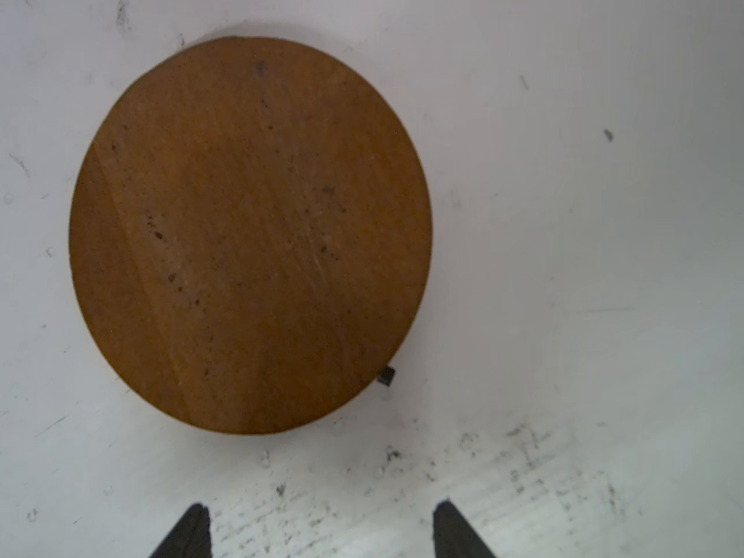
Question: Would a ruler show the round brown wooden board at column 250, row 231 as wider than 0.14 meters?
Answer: No

